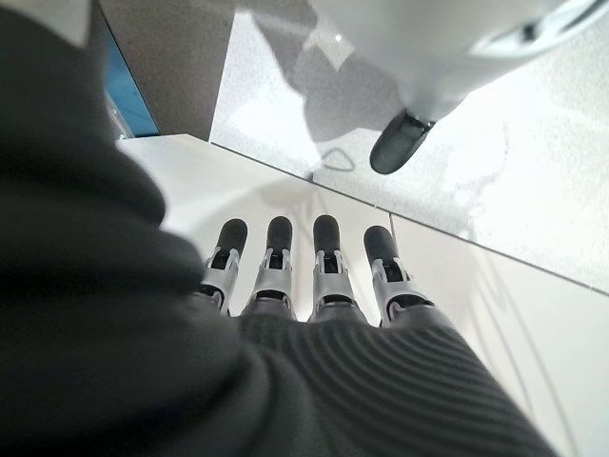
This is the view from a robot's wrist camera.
I want to know how far the surface at [568, 113] is from the camera. [millimeters]
I'd estimate 412 mm.
Hey, which is nearer the camera, the surface at [358, 233] or the surface at [540, 352]?
the surface at [540, 352]
What's the camera depth reading for the surface at [284, 198] (millimeters)?
Maybe 391 mm.
Give me the depth of the surface at [436, 366]. [millimeters]
Approximately 63 mm.
The surface at [513, 289] or the surface at [278, 85], farther from camera?
Probably the surface at [278, 85].
From the surface at [358, 233], how far is the surface at [284, 198] (millimeters)?
Just about 109 mm.
